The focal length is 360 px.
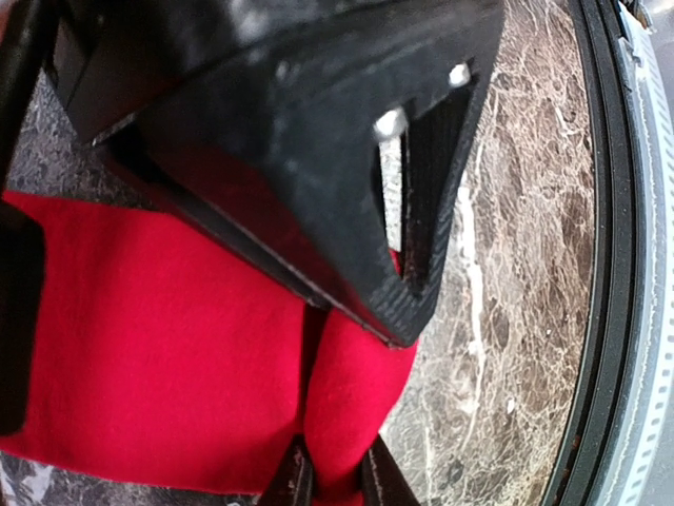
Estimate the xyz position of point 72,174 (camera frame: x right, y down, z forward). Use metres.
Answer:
(-0.076, -0.024, 0.087)

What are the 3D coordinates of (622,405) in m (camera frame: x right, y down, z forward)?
(0.161, 0.082, 0.140)

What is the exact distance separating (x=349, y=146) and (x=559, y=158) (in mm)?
148

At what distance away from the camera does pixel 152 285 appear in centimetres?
8.5

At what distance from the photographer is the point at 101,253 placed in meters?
0.083

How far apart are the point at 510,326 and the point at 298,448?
89mm

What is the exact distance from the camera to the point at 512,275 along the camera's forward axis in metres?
0.123

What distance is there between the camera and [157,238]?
0.086 metres

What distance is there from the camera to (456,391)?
113 mm

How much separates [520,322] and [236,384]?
0.338 ft

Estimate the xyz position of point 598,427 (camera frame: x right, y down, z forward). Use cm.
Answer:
(13.7, 8.8, 13.4)

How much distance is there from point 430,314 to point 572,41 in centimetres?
19.8

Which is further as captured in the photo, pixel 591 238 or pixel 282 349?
pixel 591 238

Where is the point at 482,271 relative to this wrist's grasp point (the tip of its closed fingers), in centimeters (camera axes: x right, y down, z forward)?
(5.2, -4.6, 2.9)

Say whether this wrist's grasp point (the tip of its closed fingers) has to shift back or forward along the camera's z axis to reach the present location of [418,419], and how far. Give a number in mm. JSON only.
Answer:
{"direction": "forward", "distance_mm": 18}

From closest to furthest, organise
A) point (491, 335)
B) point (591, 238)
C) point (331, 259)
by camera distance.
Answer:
point (331, 259) < point (491, 335) < point (591, 238)

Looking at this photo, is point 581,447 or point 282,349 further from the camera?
point 581,447

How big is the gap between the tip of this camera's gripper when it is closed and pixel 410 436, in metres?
0.031

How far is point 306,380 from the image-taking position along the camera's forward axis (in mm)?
90

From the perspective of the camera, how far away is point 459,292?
0.380 feet

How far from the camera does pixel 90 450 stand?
7.5 cm

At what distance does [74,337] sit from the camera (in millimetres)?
78

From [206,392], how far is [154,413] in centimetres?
1.7

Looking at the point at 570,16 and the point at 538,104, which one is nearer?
the point at 538,104

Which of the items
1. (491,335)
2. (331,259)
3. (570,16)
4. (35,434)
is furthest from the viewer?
(570,16)

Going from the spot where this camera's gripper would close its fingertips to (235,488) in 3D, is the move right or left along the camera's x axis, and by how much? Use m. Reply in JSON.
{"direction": "left", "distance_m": 0.029}

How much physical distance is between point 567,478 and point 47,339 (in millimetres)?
218
